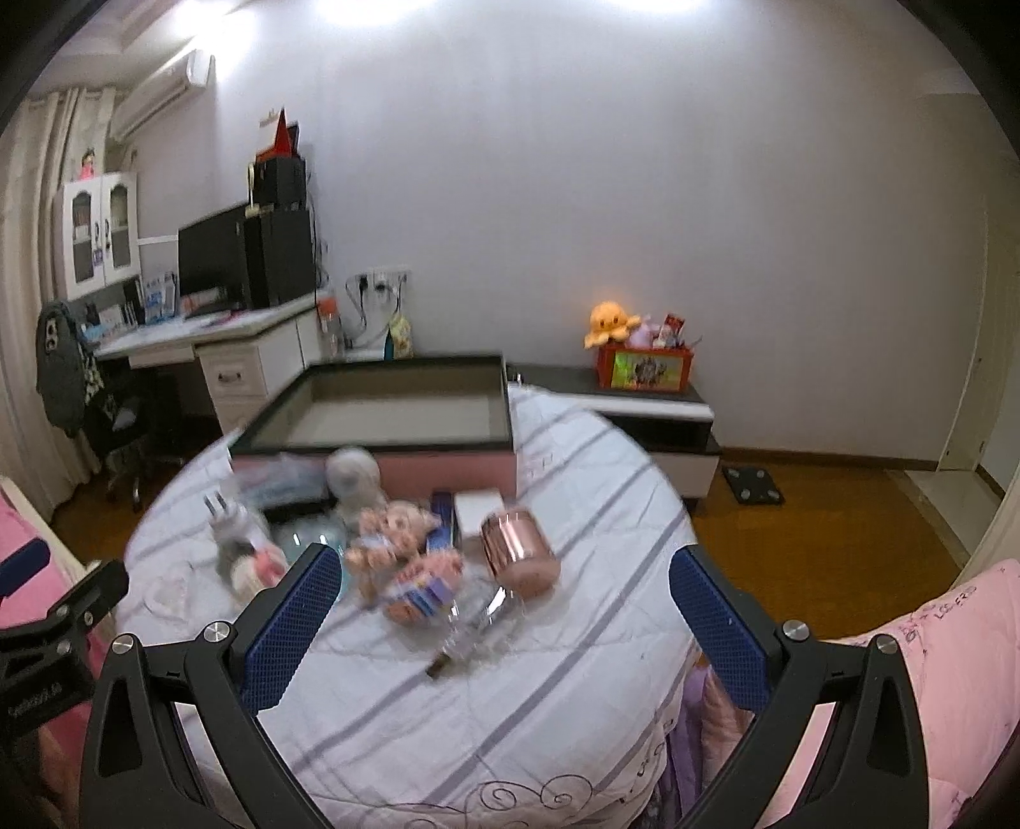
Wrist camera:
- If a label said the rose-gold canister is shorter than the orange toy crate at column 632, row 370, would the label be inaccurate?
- no
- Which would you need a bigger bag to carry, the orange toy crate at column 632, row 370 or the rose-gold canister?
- the orange toy crate
